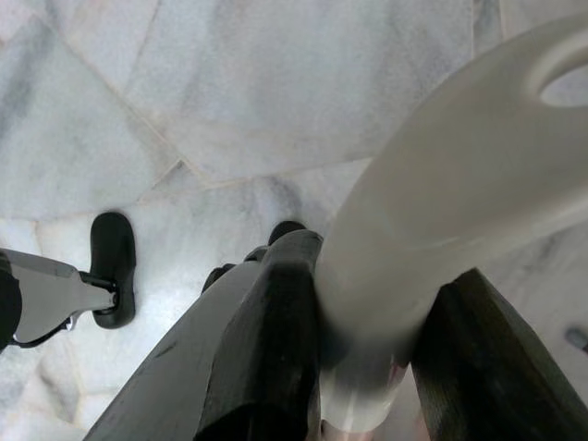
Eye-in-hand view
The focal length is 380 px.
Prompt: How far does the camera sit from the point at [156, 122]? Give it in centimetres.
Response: approximately 61.6 centimetres

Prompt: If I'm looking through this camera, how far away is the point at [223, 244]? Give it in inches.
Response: approximately 25.2 inches

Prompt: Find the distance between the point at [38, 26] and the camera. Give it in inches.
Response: approximately 23.6 inches

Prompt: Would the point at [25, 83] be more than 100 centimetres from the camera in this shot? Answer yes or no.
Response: no

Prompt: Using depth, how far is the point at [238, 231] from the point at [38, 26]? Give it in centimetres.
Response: approximately 46.6 centimetres

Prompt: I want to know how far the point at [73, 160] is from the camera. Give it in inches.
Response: approximately 24.8 inches

